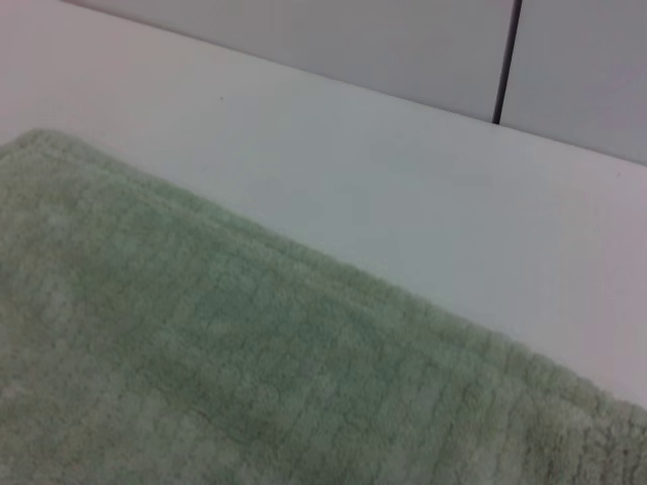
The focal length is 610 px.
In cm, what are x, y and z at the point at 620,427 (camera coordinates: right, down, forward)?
(10.1, 6.4, 21.6)

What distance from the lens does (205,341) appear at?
9.86 inches

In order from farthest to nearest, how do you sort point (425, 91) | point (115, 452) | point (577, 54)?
point (425, 91) > point (577, 54) > point (115, 452)

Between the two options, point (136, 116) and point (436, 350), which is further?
point (136, 116)

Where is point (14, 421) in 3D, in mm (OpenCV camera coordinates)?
(-119, 67, 234)

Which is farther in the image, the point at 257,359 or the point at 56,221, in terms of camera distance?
the point at 56,221

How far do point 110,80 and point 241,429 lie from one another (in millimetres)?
236

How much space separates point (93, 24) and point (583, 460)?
37.7cm

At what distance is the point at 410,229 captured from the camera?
28.5cm

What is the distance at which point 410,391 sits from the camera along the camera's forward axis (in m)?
0.232

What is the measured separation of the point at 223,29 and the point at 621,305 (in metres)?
0.280

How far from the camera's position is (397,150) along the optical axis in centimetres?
31.9

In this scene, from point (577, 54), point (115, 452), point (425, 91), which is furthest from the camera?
point (425, 91)

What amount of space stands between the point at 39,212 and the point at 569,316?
245mm

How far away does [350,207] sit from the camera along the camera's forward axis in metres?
0.295

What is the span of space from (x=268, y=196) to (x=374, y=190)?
0.053m

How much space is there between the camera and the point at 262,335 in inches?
9.85

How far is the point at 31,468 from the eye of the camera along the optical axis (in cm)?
22.2

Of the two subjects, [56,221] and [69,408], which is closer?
[69,408]

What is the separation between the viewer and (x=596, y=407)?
0.729 feet

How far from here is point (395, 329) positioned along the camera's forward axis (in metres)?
0.248

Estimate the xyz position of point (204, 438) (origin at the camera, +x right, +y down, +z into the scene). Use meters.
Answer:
(-0.046, 0.071, 0.226)

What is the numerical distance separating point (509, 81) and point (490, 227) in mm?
75
